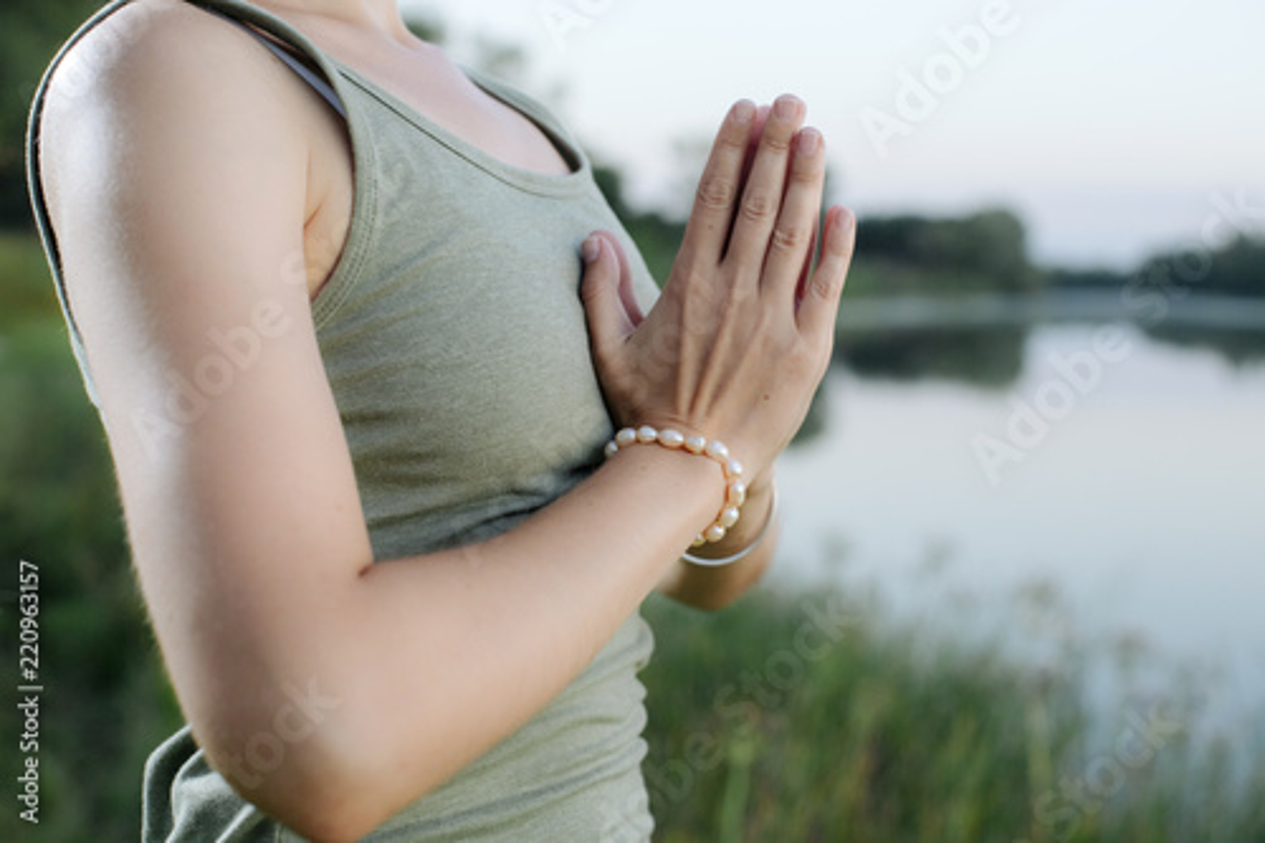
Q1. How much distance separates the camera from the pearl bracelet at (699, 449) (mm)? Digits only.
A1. 787

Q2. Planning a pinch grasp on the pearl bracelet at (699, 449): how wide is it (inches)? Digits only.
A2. 2.5

